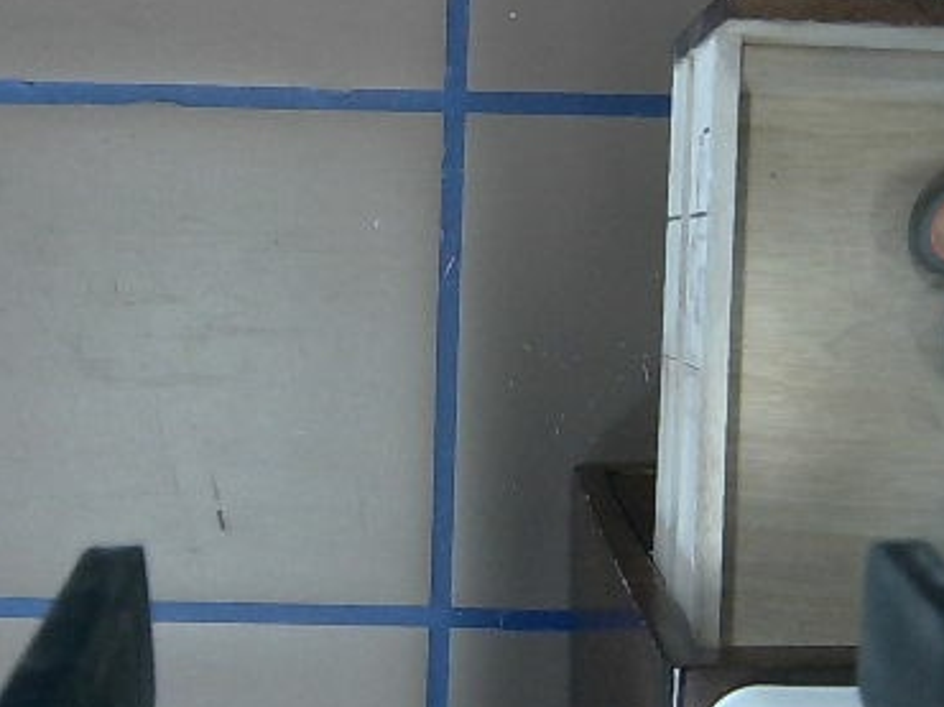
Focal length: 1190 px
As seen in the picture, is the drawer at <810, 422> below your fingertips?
No.
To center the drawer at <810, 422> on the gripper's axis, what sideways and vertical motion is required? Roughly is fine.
It's 118 millimeters to the right and 67 millimeters down in the gripper's frame.
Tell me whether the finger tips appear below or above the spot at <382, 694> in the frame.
The finger tips appear above the spot at <382, 694> in the frame.
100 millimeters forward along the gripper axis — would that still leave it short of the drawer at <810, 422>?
yes
